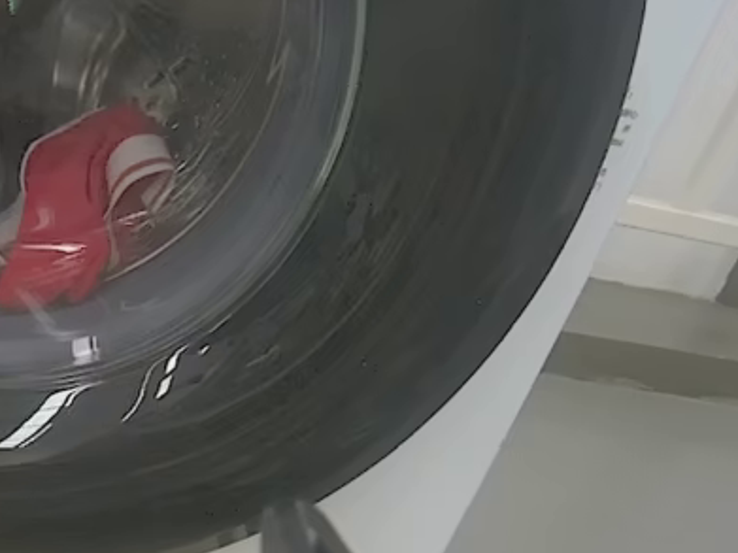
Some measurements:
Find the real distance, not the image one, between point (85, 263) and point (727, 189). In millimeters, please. approx. 1346 mm
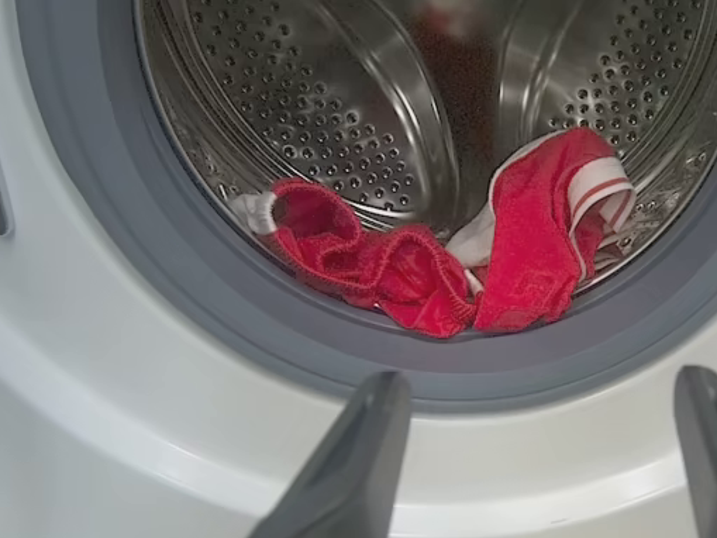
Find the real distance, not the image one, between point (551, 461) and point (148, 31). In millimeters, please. approx. 301 mm
